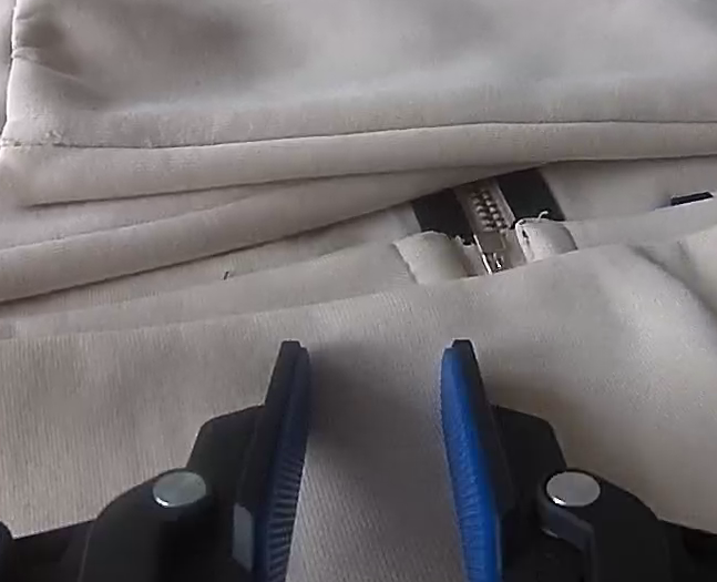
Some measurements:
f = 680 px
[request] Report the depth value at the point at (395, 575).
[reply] 10.8 cm
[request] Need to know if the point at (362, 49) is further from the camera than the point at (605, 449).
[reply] yes
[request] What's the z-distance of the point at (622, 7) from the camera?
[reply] 22.4 cm
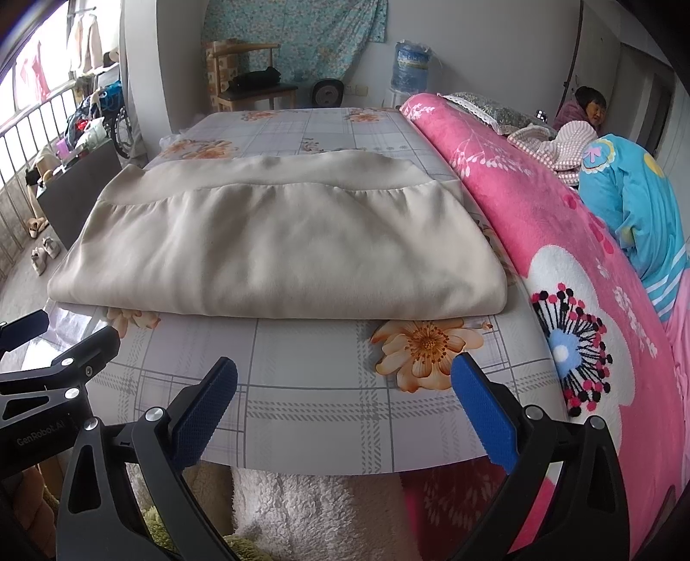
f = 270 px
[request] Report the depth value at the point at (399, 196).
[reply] 28.0 cm
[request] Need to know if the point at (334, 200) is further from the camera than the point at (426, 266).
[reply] yes
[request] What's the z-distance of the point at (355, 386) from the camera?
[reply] 18.6 cm
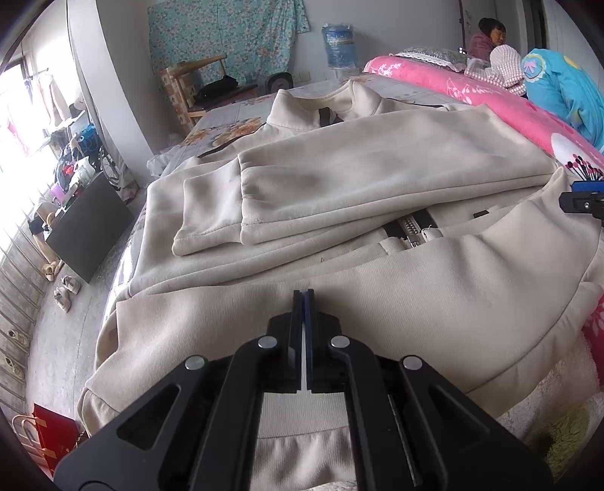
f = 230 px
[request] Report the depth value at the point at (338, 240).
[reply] 15.5 cm
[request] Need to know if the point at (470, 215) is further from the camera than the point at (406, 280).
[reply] yes
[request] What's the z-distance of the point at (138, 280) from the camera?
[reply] 14.9 cm
